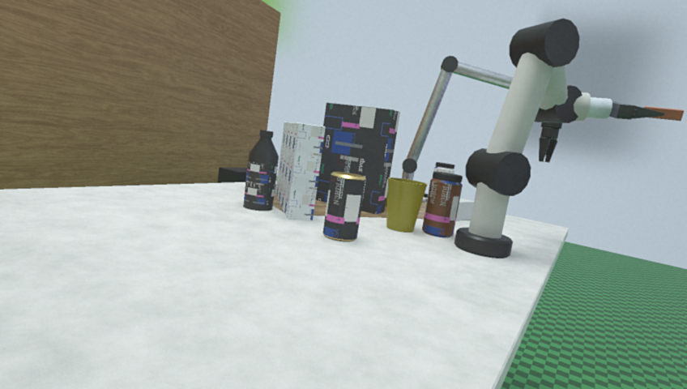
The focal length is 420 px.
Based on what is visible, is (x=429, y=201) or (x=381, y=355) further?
(x=429, y=201)

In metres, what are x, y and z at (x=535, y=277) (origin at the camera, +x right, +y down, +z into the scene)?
(0.329, 0.143, 0.714)

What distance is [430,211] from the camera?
0.926 meters

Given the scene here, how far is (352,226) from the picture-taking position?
0.762 metres

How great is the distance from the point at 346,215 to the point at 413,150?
856mm

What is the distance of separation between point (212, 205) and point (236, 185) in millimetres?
334

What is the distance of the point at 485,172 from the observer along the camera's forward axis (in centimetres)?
80.4

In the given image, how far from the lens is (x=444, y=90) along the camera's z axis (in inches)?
59.42

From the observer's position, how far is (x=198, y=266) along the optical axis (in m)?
0.536

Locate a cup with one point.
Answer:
(403,203)

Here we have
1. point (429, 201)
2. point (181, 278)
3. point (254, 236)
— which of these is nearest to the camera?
point (181, 278)

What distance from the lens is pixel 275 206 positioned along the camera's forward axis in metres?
0.999

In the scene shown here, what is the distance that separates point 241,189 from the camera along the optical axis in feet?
3.873

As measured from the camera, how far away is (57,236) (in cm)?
57.1

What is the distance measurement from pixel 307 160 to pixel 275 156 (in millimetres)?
95

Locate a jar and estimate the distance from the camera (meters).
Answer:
[442,204], 0.910 meters

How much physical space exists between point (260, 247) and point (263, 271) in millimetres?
110

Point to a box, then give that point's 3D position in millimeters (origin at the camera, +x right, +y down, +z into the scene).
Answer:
(299, 169), at (-92, -52, 868)

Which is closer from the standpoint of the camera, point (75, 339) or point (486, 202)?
point (75, 339)

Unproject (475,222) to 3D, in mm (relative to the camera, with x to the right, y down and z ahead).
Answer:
(264, 56, 835)
